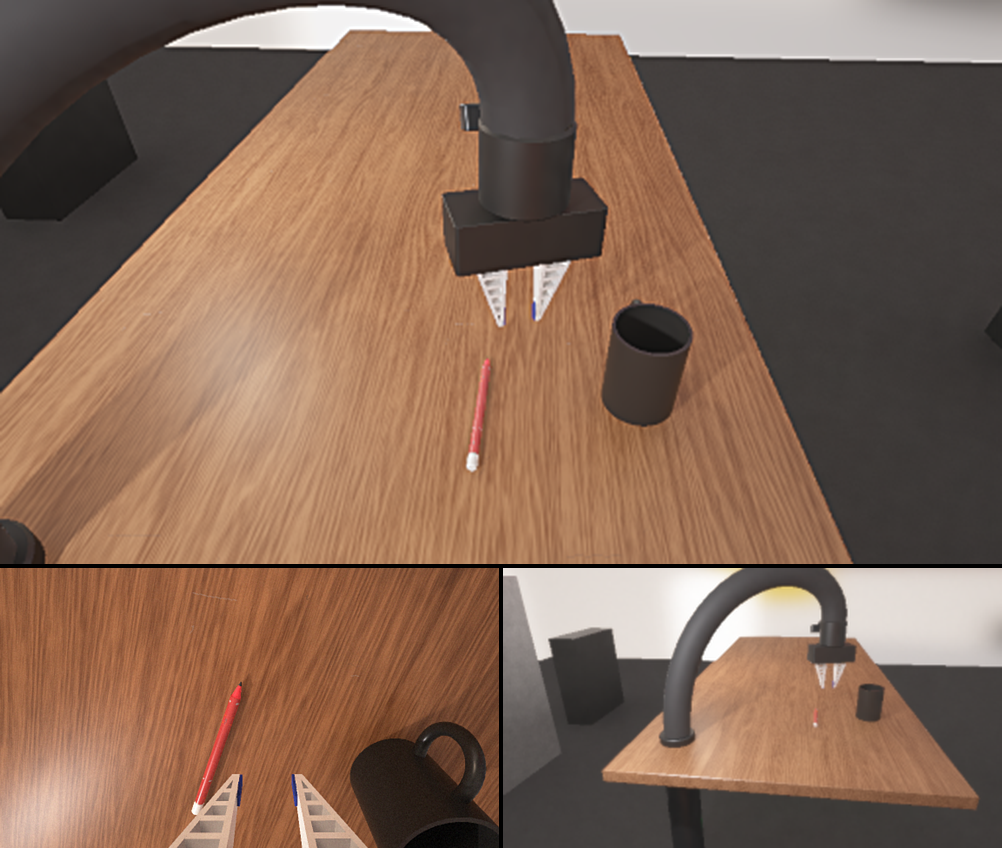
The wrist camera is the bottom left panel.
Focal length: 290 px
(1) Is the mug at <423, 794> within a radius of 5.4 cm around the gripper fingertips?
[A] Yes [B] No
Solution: [B]
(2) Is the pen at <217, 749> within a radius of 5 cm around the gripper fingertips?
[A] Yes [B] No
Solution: [B]
